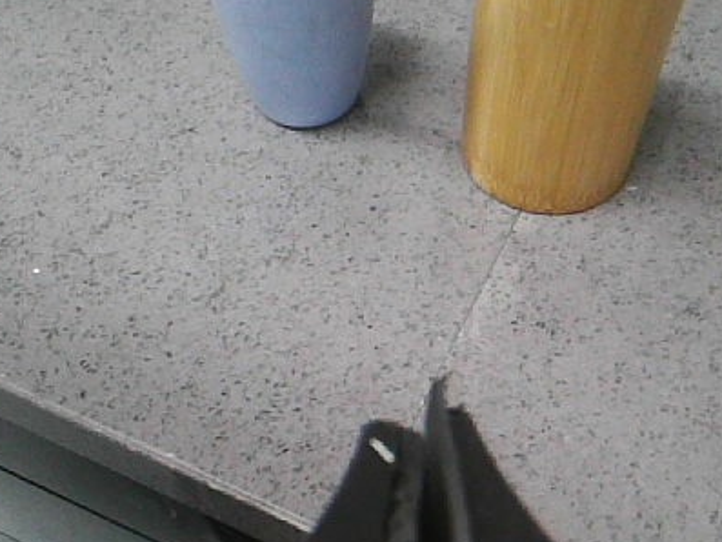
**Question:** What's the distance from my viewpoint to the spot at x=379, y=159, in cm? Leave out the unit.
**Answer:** 42.8

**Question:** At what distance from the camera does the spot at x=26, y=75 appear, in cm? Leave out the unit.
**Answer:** 47.2

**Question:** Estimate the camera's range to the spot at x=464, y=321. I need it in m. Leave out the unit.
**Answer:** 0.371

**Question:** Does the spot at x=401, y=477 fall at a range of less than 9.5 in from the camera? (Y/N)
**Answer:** Y

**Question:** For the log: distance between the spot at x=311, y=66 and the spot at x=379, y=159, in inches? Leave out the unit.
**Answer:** 2.2

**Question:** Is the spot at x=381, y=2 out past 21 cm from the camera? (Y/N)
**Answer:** Y

